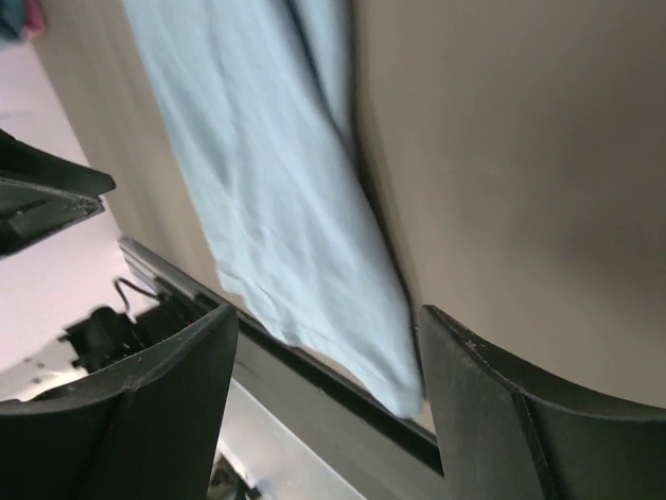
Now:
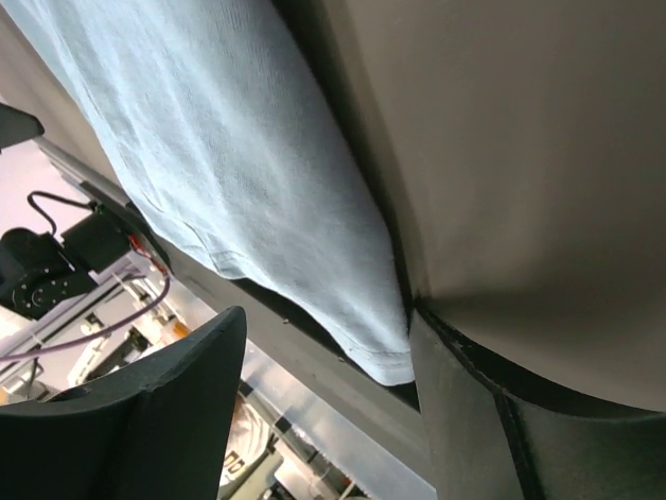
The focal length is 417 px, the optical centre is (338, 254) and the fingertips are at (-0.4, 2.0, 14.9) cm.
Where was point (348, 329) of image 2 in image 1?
[378, 370]
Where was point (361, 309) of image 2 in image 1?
[388, 353]
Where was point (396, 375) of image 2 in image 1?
[407, 407]
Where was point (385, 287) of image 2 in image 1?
[403, 336]
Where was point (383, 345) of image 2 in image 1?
[401, 381]
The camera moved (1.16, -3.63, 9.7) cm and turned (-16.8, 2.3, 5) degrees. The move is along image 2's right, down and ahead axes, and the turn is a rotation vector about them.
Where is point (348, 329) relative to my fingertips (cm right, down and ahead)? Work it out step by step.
In image 1: (378, 370)
Lens distortion: small
Corrected for the turn = (378, 370) rotated by (16.8, -2.3, -5) degrees = (364, 242)
Parallax in y = 242 - 329 = -87 px
Pixels from centre = 242 - 254 = -12 px
Depth = (focal length * move down - pixels from centre * move ahead) / parallax = (417 * (-3.63) - (-12) * 9.7) / (-87) = (-1513.71 - (-116.4)) / (-87) = -1397.31 / (-87) = 16.1 cm
Right of the camera = (x - centre x) * depth / focal length = (348 - 338) * 16.1 / 417 = 0.4 cm
Down from the camera = (y - centre y) * depth / focal length = (329 - 254) * 16.1 / 417 = 2.9 cm
From the fingertips = (right, down, depth) - fingertips = (0.4, 2.9, 16.1) - (-0.4, 2.0, 14.9) = (0.8, 0.9, 1.2) cm
Between the fingers? maybe
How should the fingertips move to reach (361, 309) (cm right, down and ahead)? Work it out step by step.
In image 1: (388, 353)
Lens distortion: small
Corrected for the turn = (388, 353) rotated by (16.8, -2.3, -5) degrees = (373, 225)
Parallax in y = 225 - 309 = -84 px
Pixels from centre = 225 - 254 = -29 px
Depth = (focal length * move down - pixels from centre * move ahead) / parallax = (417 * (-3.63) - (-29) * 9.7) / (-84) = (-1513.71 - (-281.3)) / (-84) = -1232.41 / (-84) = 14.7 cm
Right of the camera = (x - centre x) * depth / focal length = (361 - 338) * 14.7 / 417 = 0.8 cm
Down from the camera = (y - centre y) * depth / focal length = (309 - 254) * 14.7 / 417 = 1.9 cm
From the fingertips = (right, down, depth) - fingertips = (0.8, 1.9, 14.7) - (-0.4, 2.0, 14.9) = (1.2, -0.1, -0.2) cm
Between the fingers? yes
